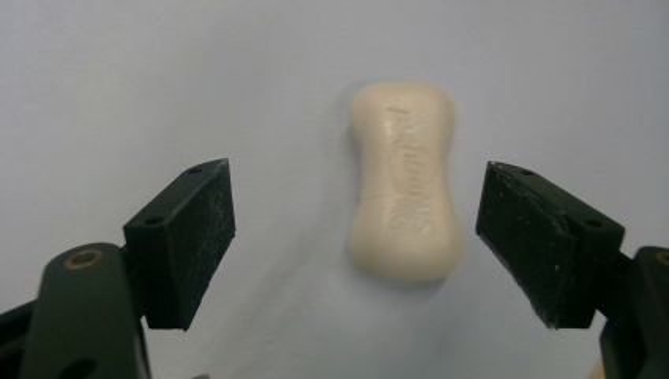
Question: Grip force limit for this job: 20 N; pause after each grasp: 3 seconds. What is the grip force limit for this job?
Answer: 20 N

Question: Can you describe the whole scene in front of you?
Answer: A cream bar of soap with a pinched waist and engraved lettering lies on a plain, pale surface. My two dark gripper fingers are open on either side of it. Small bits of something tan or brownish show at the bottom edge of the view.

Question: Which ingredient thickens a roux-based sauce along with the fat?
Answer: Flour

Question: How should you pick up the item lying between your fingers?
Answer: Close the fingers gently around its narrow middle, since its smooth surface could slip or get marked if squeezed hard.

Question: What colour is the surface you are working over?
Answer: The surface is a pale grey-white.

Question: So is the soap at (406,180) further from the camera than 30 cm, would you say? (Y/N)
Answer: N

